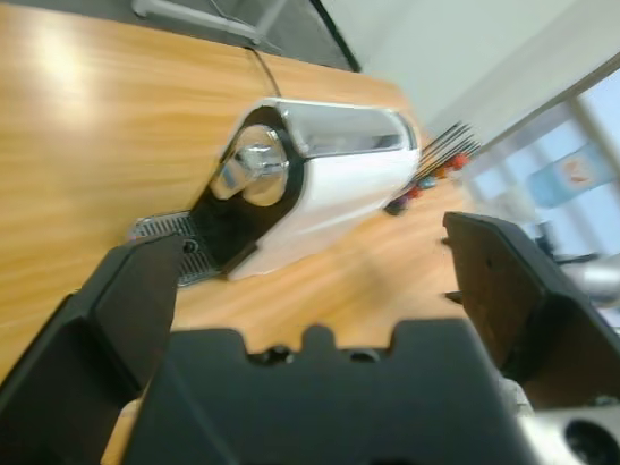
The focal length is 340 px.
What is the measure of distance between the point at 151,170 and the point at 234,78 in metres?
0.273

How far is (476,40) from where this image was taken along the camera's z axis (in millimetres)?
2139

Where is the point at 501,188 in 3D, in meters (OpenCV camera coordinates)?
(1.248, -0.282, 2.232)

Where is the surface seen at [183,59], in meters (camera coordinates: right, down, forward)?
(-0.199, -0.269, 0.545)

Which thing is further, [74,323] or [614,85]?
[614,85]

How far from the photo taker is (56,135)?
36.5 cm

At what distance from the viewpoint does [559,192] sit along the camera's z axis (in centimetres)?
197.9

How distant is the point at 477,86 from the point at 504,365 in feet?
8.173

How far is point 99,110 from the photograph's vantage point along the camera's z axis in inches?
16.26

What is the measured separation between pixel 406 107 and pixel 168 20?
4.487 ft

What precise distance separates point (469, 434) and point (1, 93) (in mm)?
491

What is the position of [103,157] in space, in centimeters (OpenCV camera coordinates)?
(-23.5, -8.5, 38.7)

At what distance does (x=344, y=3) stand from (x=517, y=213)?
6.739 ft

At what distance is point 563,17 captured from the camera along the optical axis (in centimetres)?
182.4

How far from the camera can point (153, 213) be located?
392 mm

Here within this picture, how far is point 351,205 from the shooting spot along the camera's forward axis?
0.351 metres

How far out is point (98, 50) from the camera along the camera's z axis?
45.3 cm

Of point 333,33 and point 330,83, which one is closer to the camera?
point 330,83

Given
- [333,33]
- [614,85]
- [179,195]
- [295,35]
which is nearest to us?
[179,195]

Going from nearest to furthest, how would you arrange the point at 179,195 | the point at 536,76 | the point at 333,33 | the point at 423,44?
the point at 179,195 → the point at 536,76 → the point at 423,44 → the point at 333,33

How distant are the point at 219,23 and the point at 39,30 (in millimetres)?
1776

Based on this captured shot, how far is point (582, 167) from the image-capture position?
1.900 metres

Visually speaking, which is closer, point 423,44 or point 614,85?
point 614,85
